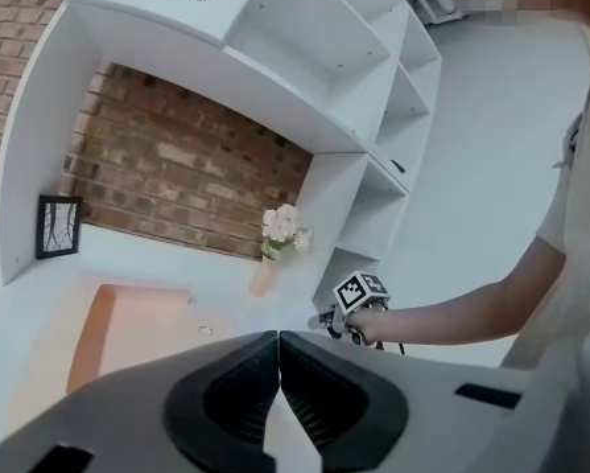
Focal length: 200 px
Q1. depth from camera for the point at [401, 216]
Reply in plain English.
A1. In this image, the depth of the point at [401, 216] is roughly 694 mm.

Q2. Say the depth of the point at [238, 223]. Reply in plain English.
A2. The point at [238, 223] has a depth from the camera of 697 mm.

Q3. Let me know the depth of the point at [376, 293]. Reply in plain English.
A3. The point at [376, 293] has a depth from the camera of 361 mm.

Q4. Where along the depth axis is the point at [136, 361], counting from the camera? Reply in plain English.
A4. From where the picture was taken, the point at [136, 361] is about 227 mm away.

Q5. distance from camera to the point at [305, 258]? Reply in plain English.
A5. Measured from the camera, the point at [305, 258] is 597 mm away.

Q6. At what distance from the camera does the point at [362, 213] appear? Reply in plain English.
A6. Looking through the camera, the point at [362, 213] is about 799 mm away.

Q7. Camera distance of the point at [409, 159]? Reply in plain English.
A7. From where the picture was taken, the point at [409, 159] is about 674 mm away.

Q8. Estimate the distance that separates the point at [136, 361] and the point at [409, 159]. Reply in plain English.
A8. The distance from the point at [136, 361] to the point at [409, 159] is 948 mm.

